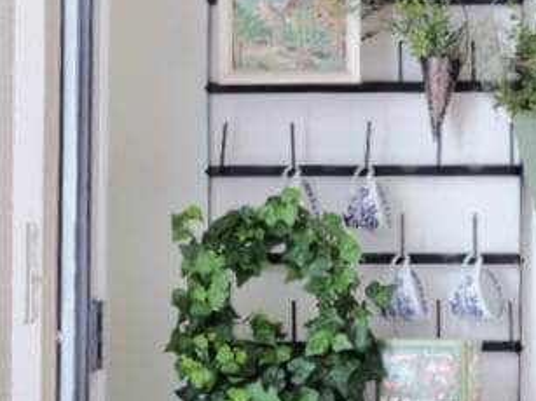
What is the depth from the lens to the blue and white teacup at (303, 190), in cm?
383.0
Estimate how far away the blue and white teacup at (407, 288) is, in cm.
376.2
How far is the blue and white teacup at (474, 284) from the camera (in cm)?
378.5
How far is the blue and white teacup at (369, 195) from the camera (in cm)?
378.3
